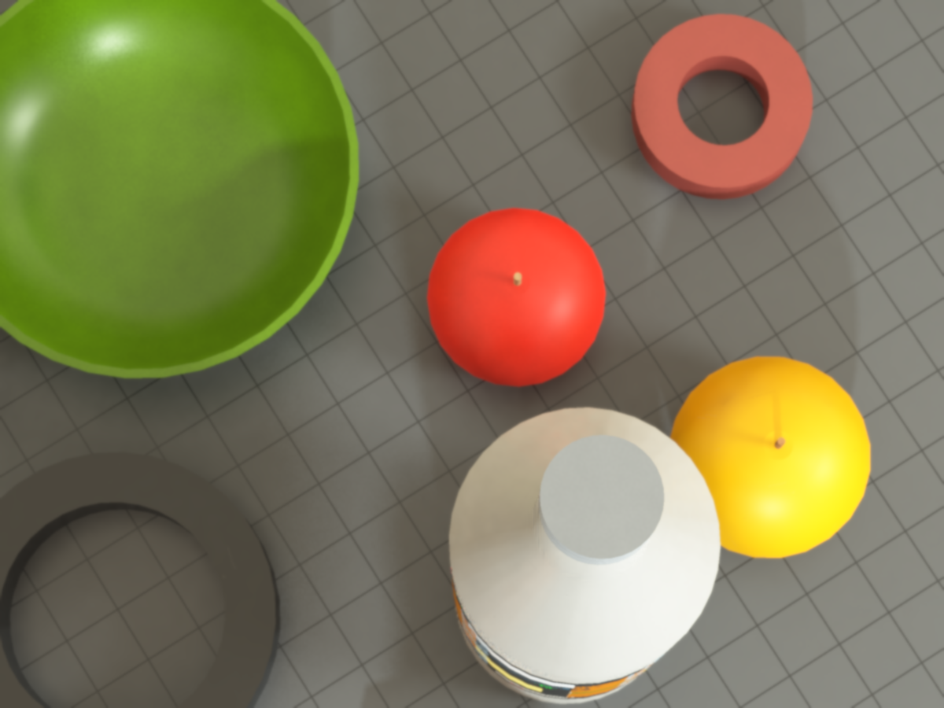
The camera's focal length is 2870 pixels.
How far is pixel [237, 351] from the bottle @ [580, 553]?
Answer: ~294 millimeters.
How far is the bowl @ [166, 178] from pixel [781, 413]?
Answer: ~234 millimeters.
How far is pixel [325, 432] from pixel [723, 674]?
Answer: ~161 millimeters.
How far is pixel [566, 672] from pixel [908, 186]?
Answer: ~289 millimeters.
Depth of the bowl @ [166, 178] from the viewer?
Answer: ~1007 millimeters.
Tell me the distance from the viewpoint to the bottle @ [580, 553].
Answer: ~688 millimeters.
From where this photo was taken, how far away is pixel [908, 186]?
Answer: ~1010 millimeters.
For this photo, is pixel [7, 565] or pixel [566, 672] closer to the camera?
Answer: Pixel [566, 672].
